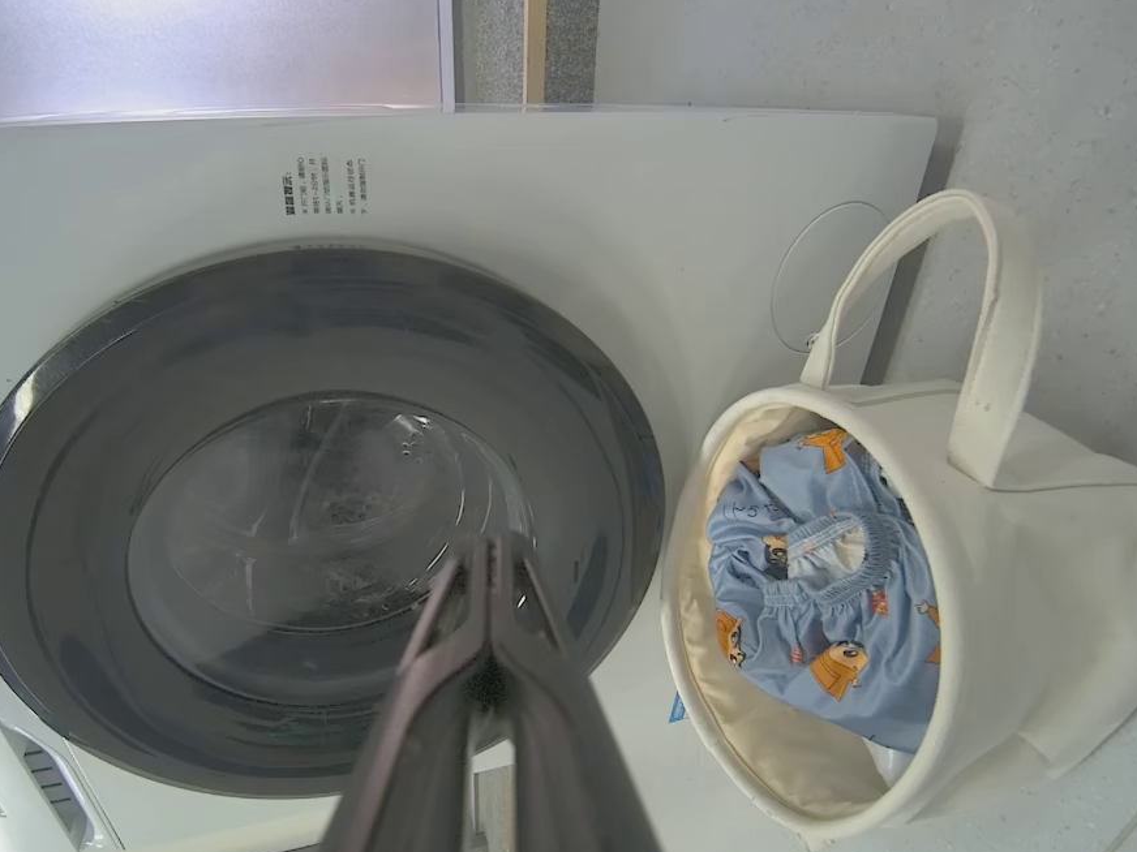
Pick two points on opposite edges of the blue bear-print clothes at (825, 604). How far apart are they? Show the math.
Physical size ~ 19.5 cm
Endpoints: (802, 435), (842, 728)
Size in the image = sqrt((842 - 802)**2 + (728 - 435)**2) = 296 px
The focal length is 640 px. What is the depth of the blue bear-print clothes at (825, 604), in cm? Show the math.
Distance from the camera = focal length * physical size / size in the image = 640 * 19.5 / 296 = 42.2 cm
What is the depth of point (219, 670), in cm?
53.5
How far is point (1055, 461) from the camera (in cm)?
33.2
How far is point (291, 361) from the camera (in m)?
0.386
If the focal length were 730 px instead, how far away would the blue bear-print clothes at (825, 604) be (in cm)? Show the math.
Distance from the camera = focal length * physical size / size in the image = 730 * 19.5 / 296 = 48.1 cm
